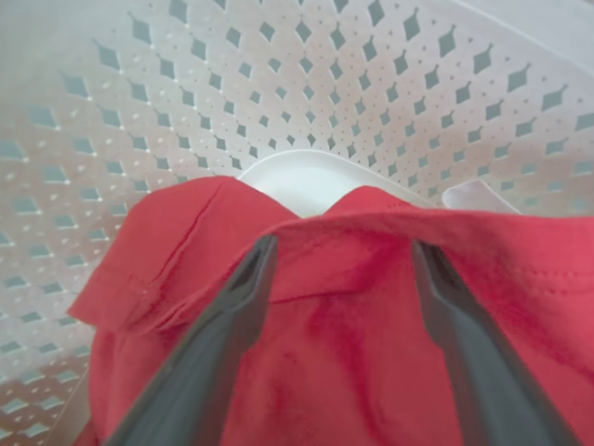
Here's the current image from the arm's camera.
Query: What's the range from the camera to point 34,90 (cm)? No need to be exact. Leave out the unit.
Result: 11
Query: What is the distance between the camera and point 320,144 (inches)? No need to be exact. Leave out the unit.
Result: 7
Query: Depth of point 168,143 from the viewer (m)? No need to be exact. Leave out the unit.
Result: 0.16
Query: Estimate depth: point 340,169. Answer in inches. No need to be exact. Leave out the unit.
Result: 7
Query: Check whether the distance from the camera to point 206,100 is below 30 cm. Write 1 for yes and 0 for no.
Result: 1
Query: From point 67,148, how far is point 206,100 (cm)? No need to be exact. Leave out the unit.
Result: 6
